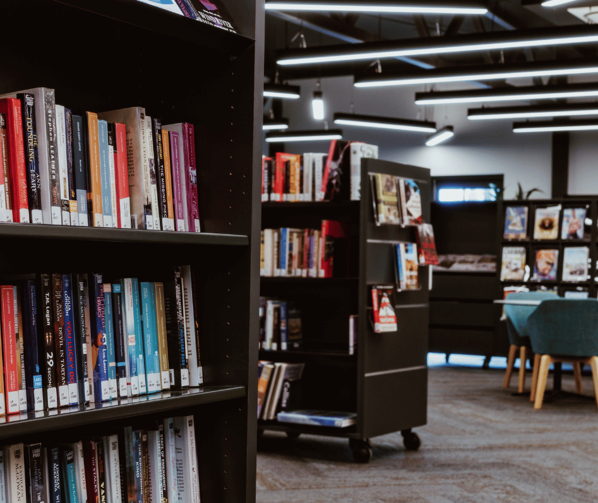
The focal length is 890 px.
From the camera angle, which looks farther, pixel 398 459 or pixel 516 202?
pixel 516 202

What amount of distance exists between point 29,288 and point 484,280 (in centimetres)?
869

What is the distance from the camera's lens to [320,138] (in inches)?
467

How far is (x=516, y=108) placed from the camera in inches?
377

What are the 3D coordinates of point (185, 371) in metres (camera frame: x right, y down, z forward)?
(-0.25, 0.27, 2.00)

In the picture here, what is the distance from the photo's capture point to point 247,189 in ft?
6.57

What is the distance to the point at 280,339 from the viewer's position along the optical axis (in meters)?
5.21

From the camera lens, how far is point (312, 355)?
521 centimetres

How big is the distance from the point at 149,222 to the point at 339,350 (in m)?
3.43

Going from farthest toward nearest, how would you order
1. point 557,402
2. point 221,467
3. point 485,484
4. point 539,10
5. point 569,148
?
point 569,148, point 539,10, point 557,402, point 485,484, point 221,467

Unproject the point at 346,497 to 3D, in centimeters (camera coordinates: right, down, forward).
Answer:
(24, 121, 436)

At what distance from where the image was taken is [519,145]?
12.2 meters

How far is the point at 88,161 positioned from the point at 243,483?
0.78 m

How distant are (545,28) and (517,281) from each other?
3971 mm

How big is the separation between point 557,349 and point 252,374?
5.34 m

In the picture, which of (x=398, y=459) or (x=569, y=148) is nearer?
(x=398, y=459)

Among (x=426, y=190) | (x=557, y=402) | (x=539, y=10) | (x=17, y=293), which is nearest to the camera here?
(x=17, y=293)

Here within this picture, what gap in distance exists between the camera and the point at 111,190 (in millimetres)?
1838

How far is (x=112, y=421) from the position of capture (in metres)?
1.91

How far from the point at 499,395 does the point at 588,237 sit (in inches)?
101

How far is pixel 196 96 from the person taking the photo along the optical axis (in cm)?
211

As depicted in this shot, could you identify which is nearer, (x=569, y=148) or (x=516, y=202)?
(x=516, y=202)

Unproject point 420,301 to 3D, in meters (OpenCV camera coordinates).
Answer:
(0.75, 0.31, 5.47)
